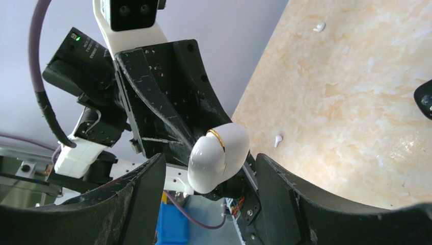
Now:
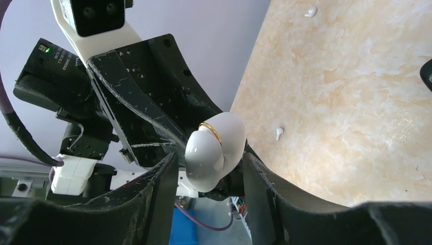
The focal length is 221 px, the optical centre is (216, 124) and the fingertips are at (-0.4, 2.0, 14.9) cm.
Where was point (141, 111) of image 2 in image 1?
[156, 108]
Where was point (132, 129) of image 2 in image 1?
[145, 122]
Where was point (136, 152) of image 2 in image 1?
[145, 145]
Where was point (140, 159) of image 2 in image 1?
[147, 151]
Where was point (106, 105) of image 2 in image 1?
[125, 97]
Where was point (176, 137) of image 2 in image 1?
[184, 138]
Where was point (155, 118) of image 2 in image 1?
[168, 117]
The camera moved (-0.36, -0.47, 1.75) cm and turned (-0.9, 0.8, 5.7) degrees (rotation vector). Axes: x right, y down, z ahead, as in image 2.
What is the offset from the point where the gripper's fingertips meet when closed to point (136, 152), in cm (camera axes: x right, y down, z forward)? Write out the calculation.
Match in image 1: (145, 145)
Lens distortion: small
Corrected for the turn = (145, 145) rotated by (0.9, -0.8, -5.7) degrees = (144, 149)
Parallax in x = 144 - 136 = 8 px, too small to triangulate
Depth ≈ 18.8 cm
Right of the camera = (x - centre x) * depth / focal length = (136 - 216) * 18.8 / 221 = -6.8 cm
Down from the camera = (y - centre y) * depth / focal length = (152 - 124) * 18.8 / 221 = 2.4 cm
From the fingertips = (right, down, depth) - fingertips = (-6.8, 2.4, 18.8) - (-0.4, 2.0, 14.9) = (-6.4, 0.4, 3.9) cm
If I closed now, would that point be between the fingertips? no
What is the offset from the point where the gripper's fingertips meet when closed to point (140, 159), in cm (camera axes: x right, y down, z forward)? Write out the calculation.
Match in image 1: (147, 151)
Lens distortion: small
Corrected for the turn = (147, 151) rotated by (0.9, -0.8, -5.7) degrees = (147, 154)
Parallax in x = 147 - 140 = 7 px, too small to triangulate
Depth ≈ 19.0 cm
Right of the camera = (x - centre x) * depth / focal length = (140 - 216) * 19.0 / 221 = -6.5 cm
Down from the camera = (y - centre y) * depth / focal length = (159 - 124) * 19.0 / 221 = 3.0 cm
From the fingertips = (right, down, depth) - fingertips = (-6.5, 3.0, 19.0) - (-0.4, 2.0, 14.9) = (-6.1, 1.0, 4.1) cm
If I closed now, would that point be between the fingertips? no
